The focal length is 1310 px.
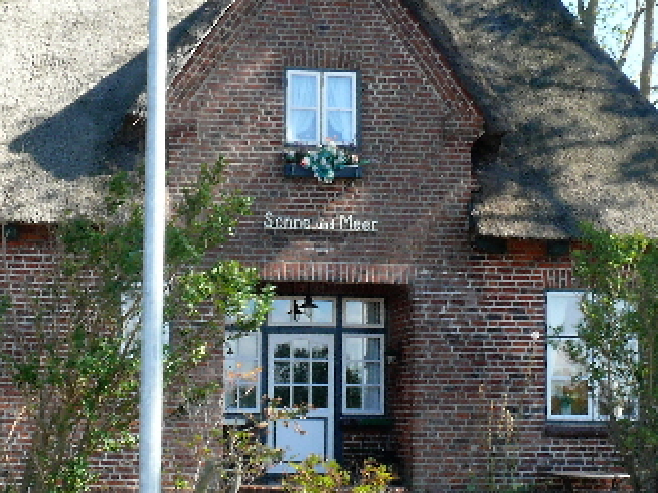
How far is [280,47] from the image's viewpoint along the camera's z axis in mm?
16773

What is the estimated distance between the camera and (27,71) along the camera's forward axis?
17.6 metres

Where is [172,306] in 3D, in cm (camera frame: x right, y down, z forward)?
(-140, 54, 1158)

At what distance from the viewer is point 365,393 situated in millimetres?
17810

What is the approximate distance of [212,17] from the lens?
1640 cm

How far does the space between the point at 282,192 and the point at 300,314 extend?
7.13 ft

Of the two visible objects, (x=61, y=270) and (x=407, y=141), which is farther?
(x=407, y=141)

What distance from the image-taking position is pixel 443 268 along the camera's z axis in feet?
55.2

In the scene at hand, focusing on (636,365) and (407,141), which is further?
(407,141)

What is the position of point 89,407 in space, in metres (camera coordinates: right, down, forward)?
(-2.05, 1.38, 11.05)

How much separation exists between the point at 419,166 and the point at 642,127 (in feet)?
12.5

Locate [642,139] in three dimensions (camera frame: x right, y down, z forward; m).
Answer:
(4.30, -1.46, 18.68)

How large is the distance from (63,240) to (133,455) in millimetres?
5288

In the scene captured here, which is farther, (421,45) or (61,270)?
(421,45)

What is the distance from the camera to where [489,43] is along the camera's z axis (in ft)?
64.9

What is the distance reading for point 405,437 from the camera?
17.1 m

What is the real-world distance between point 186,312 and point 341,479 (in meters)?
2.78

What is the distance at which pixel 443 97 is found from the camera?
17067mm

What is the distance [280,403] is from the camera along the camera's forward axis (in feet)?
56.8

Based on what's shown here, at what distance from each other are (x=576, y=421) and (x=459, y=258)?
102 inches

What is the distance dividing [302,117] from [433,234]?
2231mm
